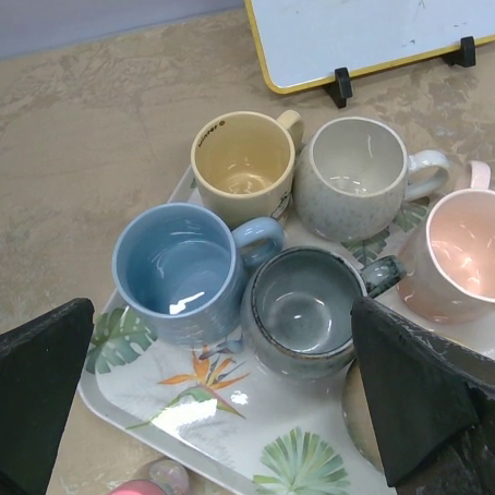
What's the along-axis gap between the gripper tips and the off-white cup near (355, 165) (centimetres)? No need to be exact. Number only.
22
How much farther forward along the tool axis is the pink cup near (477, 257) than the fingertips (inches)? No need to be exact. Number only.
6
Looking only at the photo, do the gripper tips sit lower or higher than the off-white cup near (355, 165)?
lower
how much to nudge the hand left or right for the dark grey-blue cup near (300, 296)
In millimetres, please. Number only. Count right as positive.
+57
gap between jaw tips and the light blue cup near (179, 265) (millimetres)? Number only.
234
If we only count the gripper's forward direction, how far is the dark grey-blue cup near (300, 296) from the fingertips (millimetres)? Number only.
125
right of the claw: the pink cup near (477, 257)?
yes
